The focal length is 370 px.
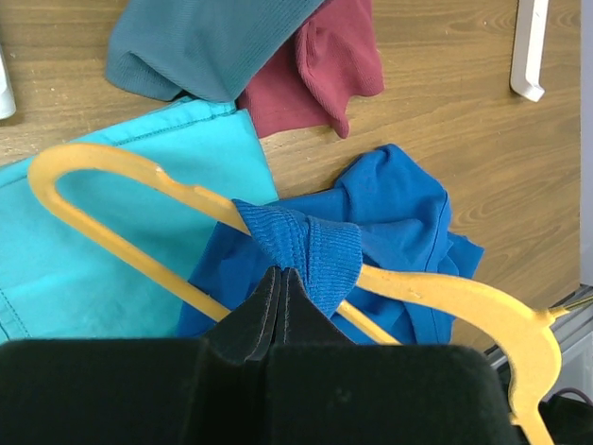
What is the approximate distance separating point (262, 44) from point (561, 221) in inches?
22.16

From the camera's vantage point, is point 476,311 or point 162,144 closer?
point 476,311

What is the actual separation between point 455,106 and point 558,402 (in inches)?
14.00

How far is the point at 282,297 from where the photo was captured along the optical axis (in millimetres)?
109

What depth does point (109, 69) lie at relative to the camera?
235mm

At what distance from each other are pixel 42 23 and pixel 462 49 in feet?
1.275

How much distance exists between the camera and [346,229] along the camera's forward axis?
161mm

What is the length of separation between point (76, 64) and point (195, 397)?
0.260 m

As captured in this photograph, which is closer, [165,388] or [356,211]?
[165,388]

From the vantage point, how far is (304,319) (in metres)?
0.090

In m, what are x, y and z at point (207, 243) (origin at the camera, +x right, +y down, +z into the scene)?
(-0.062, 0.015, 0.258)

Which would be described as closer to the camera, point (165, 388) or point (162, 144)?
point (165, 388)

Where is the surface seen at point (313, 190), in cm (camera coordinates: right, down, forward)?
(1.5, -2.8, 32.8)

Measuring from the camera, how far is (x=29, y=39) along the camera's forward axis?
22.0cm

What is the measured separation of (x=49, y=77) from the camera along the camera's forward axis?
22.6cm

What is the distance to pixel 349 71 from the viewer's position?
1.009 feet

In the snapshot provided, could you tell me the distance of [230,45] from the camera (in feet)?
0.664
